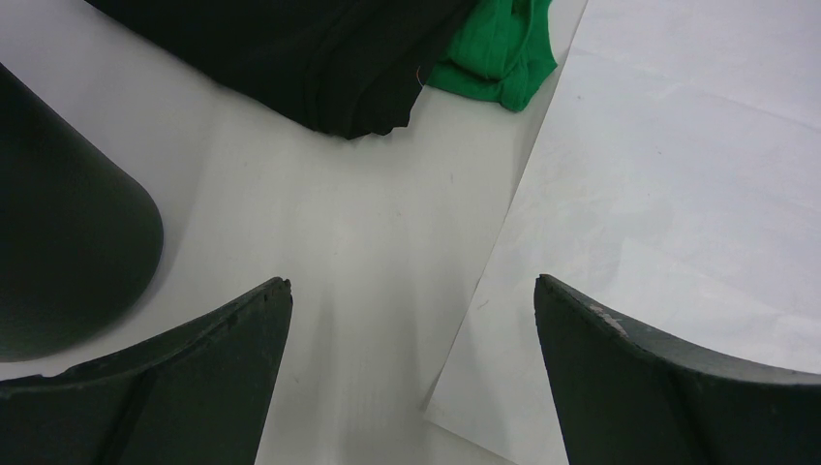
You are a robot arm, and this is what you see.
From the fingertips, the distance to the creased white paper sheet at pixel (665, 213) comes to 160 mm.
